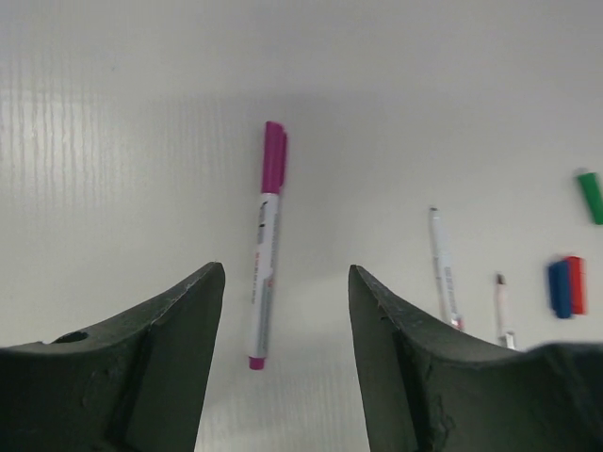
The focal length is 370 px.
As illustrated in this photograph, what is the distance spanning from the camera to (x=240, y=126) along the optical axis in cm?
21.7

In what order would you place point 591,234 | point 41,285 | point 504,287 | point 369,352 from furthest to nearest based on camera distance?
point 591,234 > point 504,287 > point 41,285 > point 369,352

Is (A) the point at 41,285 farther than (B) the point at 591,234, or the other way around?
(B) the point at 591,234

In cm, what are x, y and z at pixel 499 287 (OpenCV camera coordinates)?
(13.9, 4.1, 25.6)

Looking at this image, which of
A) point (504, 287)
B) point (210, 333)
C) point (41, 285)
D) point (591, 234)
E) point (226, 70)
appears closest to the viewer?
point (210, 333)

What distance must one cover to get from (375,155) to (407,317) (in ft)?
0.539

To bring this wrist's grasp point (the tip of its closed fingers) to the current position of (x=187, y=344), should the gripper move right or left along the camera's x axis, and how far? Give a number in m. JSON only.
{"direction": "left", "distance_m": 0.033}

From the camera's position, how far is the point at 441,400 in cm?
5.3

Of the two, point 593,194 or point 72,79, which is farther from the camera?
point 593,194

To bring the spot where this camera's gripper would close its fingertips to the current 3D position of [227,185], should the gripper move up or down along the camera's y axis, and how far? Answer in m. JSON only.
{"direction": "up", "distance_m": 0.043}

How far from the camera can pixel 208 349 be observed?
128 millimetres

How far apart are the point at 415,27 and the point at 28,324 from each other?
292mm

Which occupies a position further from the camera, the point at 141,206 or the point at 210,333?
the point at 141,206

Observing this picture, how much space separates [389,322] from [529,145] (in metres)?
0.249

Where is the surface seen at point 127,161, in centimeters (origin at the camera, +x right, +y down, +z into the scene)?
(-9.5, -3.7, 20.1)

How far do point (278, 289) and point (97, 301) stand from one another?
0.321ft

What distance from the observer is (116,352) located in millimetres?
67

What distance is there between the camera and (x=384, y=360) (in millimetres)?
84

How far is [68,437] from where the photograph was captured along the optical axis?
58mm

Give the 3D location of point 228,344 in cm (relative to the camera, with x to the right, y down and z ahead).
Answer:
(-4.1, 6.6, 21.0)

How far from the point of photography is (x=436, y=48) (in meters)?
0.252

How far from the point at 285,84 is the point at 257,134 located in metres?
0.036

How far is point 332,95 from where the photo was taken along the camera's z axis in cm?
23.2

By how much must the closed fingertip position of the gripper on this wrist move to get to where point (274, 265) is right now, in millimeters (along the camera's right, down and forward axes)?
(-17, 3, 70)

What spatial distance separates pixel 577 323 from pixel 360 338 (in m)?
0.246

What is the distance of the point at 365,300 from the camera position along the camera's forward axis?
0.357 ft

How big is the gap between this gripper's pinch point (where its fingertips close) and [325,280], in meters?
0.079
